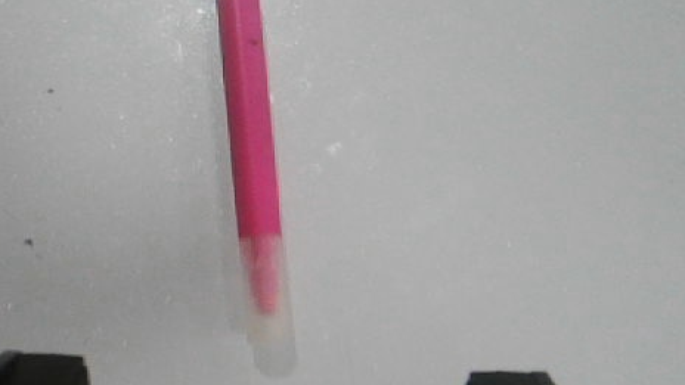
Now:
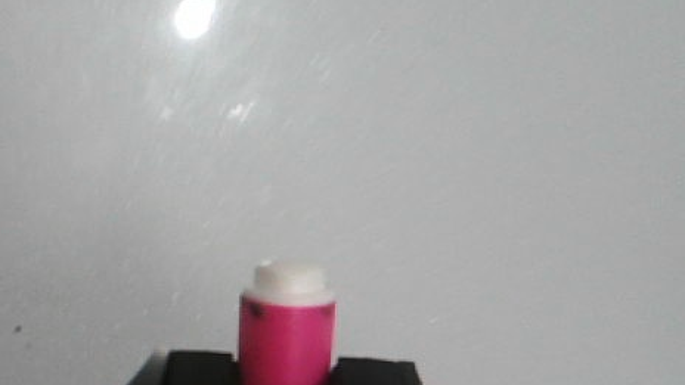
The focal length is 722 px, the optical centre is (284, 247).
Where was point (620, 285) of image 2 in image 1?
[546, 54]
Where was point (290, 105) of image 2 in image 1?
out of view
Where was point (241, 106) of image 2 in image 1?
out of view
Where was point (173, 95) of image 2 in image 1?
out of view
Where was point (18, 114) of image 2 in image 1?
out of view
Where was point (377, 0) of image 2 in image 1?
out of view
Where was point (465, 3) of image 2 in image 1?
out of view
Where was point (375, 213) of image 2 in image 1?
out of view
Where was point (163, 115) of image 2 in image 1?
out of view
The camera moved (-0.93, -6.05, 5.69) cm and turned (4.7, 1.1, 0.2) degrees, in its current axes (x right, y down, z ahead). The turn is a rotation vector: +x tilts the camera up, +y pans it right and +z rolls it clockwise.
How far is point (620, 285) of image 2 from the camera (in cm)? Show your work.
In image 1: (546, 54)
Lens distortion: small
Without the rotation = (546, 54) rotated by (-4.7, -1.1, -0.2) degrees = (525, 116)
Shift in y = 116 - 285 = -169 px
Pixels from centre = 116 - 247 = -131 px
Depth = (focal length · move down - pixels from centre · move ahead) / shift = (722 · (-6.05) - (-131) · 5.69) / (-169) = (-4368.1 - (-745.39)) / (-169) = -3622.71 / (-169) = 21.4 cm
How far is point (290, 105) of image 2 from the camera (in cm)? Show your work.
In image 1: out of view, so can't triangulate
Depth by eye ≈ 22.7 cm
